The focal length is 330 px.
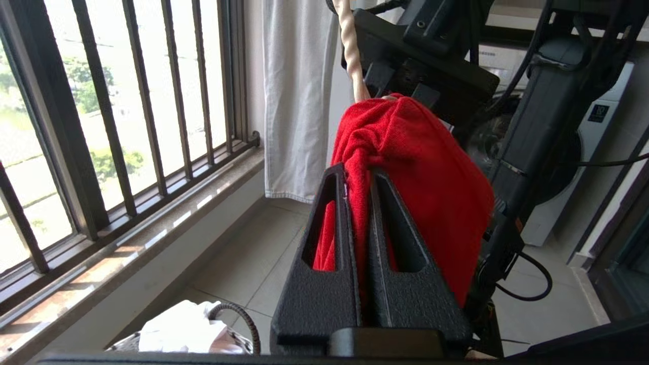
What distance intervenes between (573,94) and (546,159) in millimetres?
75

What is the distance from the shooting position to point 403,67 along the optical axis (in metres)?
0.23

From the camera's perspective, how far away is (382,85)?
8.99 inches

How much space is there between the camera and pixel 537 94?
0.36 m

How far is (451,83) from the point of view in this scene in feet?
0.73

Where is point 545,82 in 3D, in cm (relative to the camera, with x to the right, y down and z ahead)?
(23.0, -11.1, 35.3)

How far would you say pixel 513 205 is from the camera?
413 millimetres

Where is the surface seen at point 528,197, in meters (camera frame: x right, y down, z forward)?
(0.243, 0.014, 0.405)

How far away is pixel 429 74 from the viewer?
0.22m

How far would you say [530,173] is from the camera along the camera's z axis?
1.273 ft

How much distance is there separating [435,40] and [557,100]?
214 mm

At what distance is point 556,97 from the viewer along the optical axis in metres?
0.35

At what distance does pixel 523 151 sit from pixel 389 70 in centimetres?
24.8

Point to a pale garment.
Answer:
(297,96)

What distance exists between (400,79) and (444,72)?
0.099 ft

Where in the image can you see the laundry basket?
[253, 330]
